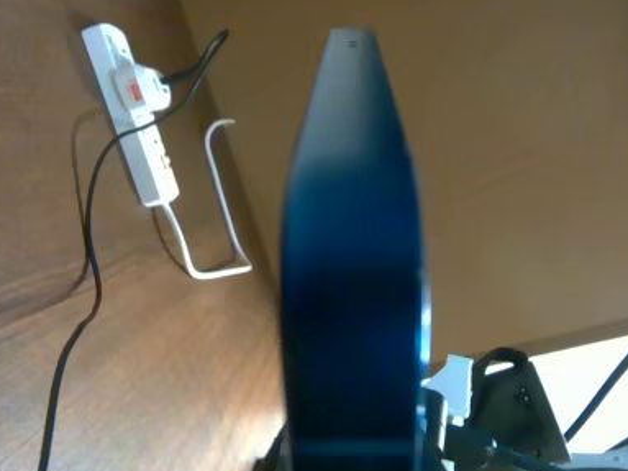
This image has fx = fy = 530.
**is the spot at pixel (123,393) further away than 20 cm from cam
Yes or no?**
Yes.

**How far off is the spot at pixel (591,56) from whoever took this picture?**
Somewhere near 86.2 cm.

**distance camera the spot at pixel (491,50)**
It's roughly 88.7 cm from the lens.

**Which of these two is further from the camera: the spot at pixel (222,186), the spot at pixel (195,409)?**
the spot at pixel (222,186)

**For this image, determine the depth of the spot at pixel (209,71).**
Roughly 96.8 cm.

**What's the depth of the spot at pixel (568,307) in this frame?**
Estimated at 94.0 cm.

